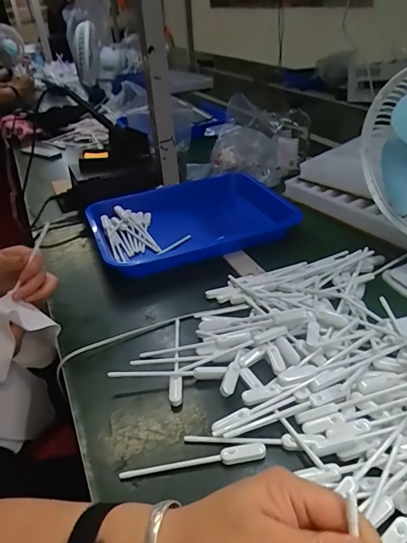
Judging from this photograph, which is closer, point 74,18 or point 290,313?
point 290,313

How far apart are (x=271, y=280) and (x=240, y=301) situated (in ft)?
0.201

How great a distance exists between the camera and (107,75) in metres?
1.570

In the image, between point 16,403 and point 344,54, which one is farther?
point 344,54

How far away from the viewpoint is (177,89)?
1.786 metres

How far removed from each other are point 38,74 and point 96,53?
119.8cm

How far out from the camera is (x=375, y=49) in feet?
5.198

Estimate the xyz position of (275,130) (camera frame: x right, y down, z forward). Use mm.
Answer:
(170, -332, 943)

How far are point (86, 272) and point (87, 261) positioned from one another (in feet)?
0.120

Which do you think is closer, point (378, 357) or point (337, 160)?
point (378, 357)

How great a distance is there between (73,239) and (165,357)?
0.409 meters

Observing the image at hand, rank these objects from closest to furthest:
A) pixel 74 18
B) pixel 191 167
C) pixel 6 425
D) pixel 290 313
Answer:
pixel 290 313, pixel 6 425, pixel 191 167, pixel 74 18

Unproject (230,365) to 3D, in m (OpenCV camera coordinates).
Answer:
(0.032, 0.111, 0.474)

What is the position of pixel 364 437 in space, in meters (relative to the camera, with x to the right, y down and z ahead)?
(0.156, 0.160, 0.387)

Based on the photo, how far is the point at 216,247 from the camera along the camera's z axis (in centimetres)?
68.3

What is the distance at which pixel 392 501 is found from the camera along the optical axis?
34.3cm

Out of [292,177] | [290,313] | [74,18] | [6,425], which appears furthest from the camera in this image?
[74,18]

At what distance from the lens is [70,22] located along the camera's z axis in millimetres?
2232

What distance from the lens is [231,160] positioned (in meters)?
0.926

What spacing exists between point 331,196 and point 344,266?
234 mm

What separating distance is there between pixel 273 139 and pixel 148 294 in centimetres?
54.4

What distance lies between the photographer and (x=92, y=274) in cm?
70.1

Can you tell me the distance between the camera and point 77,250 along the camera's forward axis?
77.5cm
